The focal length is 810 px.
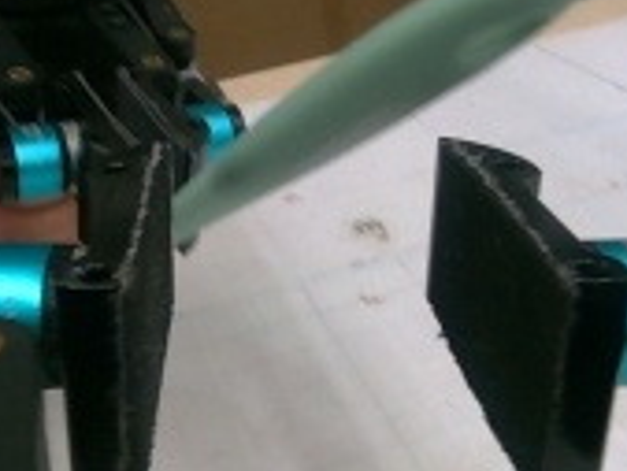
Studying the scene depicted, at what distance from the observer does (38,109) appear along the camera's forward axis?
168 millimetres

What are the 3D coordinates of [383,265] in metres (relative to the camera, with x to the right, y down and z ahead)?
(0.031, 0.013, 0.381)

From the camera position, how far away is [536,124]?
0.49 m

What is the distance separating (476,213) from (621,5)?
0.68m

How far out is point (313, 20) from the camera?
2.00 m

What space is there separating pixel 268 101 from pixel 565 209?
0.756 feet

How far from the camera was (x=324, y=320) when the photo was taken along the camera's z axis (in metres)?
0.35

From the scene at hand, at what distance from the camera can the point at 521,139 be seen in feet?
1.56

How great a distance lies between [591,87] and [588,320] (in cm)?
48.5

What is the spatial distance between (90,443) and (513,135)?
1.420 feet

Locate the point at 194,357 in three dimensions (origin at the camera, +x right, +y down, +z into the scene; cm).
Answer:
(-5.0, 5.0, 33.5)

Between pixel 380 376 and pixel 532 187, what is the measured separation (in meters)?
0.23

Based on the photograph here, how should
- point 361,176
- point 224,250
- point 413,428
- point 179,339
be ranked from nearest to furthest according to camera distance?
point 413,428, point 179,339, point 224,250, point 361,176

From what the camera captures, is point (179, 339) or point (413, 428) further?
point (179, 339)

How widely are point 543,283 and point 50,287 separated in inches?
1.88

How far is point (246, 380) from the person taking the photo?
32.2 centimetres

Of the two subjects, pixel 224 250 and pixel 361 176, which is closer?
pixel 224 250

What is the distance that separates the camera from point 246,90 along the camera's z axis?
591 millimetres

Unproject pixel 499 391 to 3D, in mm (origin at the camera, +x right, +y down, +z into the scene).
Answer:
(20, 17, 93)

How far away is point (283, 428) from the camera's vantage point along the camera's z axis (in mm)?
300

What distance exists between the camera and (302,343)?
340 millimetres

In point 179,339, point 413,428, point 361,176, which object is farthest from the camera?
point 361,176
